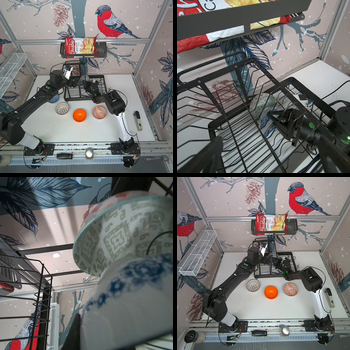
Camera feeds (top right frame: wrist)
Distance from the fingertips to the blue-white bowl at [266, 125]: 0.259 meters.
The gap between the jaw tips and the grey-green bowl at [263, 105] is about 0.259 meters.
